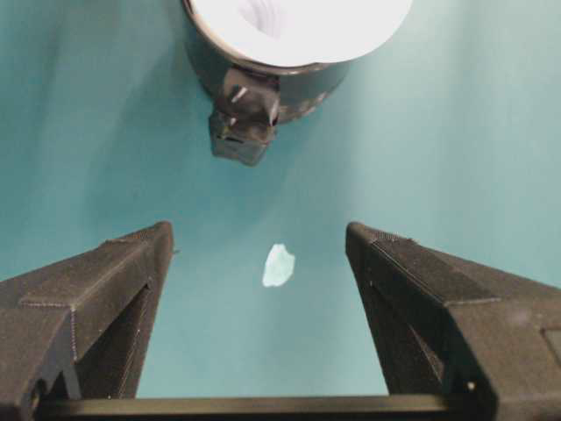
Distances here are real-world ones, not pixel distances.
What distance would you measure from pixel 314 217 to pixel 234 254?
0.037m

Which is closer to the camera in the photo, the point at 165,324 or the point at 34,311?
the point at 34,311

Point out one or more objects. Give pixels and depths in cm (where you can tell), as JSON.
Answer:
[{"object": "cup", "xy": [307, 22]}, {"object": "holder", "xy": [262, 83], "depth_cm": 16.8}]

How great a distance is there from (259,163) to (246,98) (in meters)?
0.074

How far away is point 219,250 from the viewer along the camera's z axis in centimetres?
23.3

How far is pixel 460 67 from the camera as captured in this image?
25.5 cm

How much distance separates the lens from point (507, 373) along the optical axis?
8.3cm

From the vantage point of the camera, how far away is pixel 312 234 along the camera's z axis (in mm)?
237

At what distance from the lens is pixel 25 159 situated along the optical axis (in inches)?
9.13

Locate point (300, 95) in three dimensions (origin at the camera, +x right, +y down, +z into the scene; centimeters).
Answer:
(1.1, -4.0, 19.7)

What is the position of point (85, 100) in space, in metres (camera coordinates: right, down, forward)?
(-0.079, -0.045, 0.238)

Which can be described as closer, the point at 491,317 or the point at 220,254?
the point at 491,317

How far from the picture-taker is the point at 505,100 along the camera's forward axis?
25.4cm

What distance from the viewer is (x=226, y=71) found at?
0.180 meters

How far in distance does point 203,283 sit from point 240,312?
1.9 centimetres

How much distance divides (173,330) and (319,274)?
6.4 centimetres

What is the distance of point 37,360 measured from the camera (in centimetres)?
8.7
